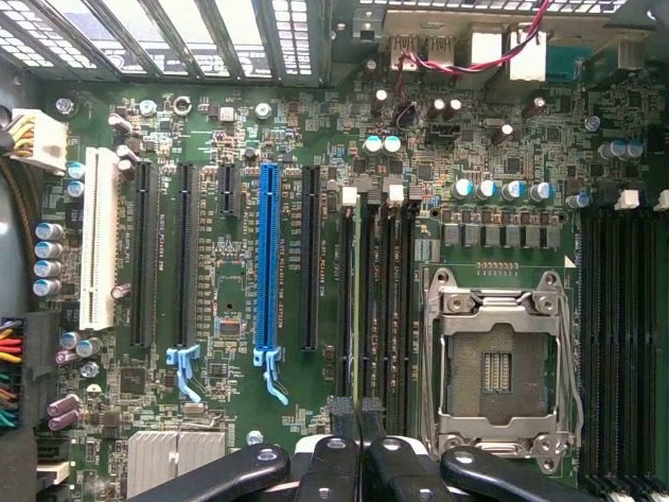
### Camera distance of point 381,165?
It's about 217 mm away.

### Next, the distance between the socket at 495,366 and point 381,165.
Straight line: 119 mm.

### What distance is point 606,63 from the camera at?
206 mm or so.

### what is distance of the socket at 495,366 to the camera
Roughly 212 mm.

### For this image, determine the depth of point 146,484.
Close to 198 mm.

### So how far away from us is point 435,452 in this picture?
Estimated at 208 mm.

